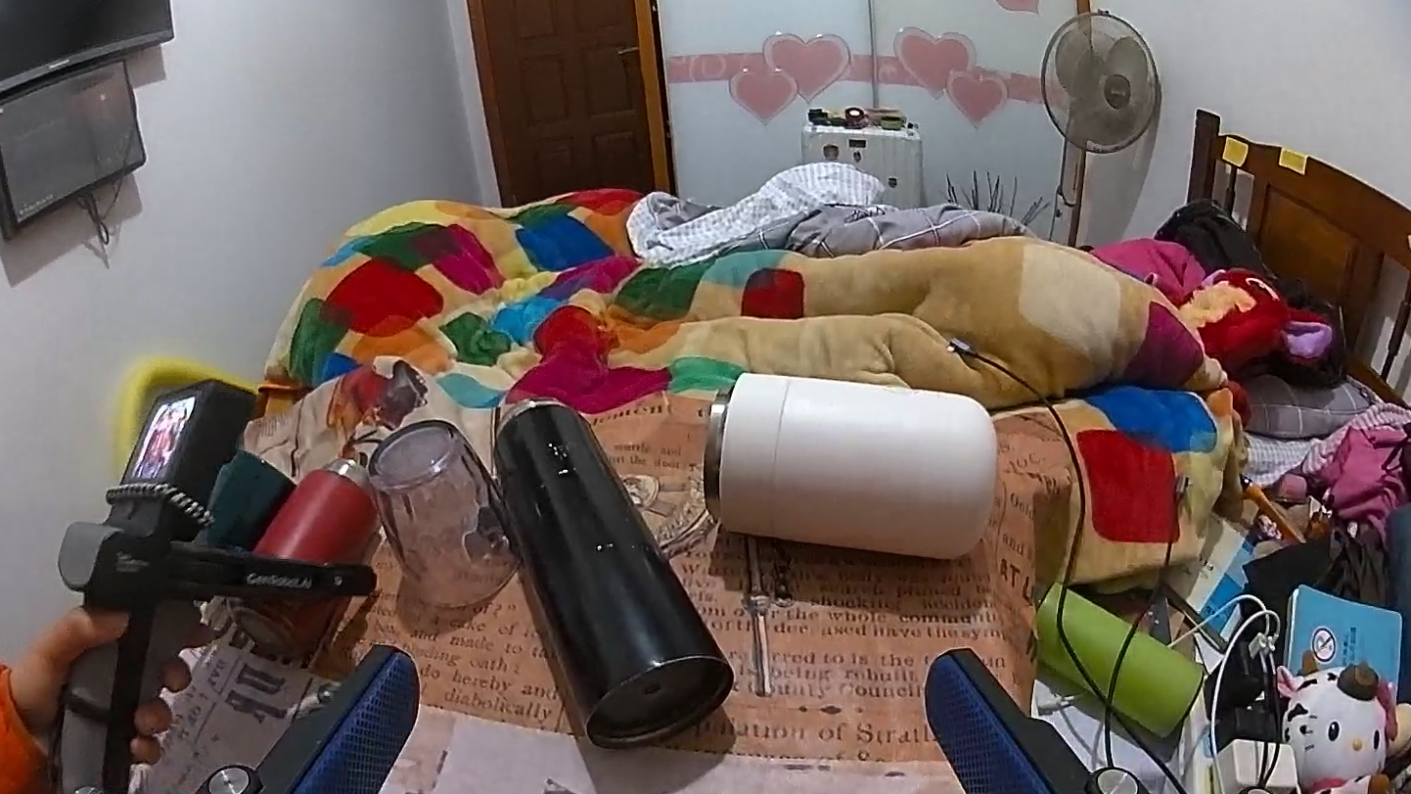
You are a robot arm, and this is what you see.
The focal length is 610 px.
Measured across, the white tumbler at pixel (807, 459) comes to 7.9 centimetres.
